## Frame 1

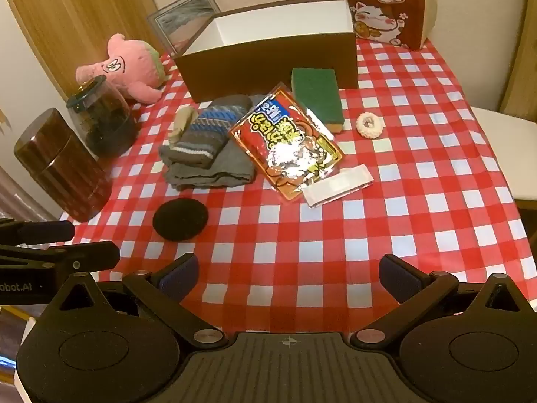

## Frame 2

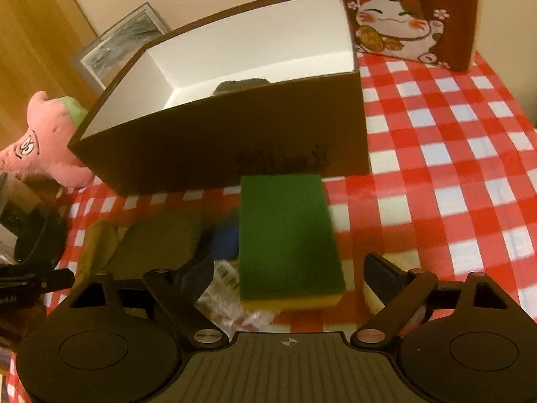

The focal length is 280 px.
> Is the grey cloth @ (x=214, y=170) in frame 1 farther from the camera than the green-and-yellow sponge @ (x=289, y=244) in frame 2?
yes
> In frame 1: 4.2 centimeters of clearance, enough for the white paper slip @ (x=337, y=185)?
yes
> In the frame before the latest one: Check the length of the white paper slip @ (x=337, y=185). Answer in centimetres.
9 centimeters
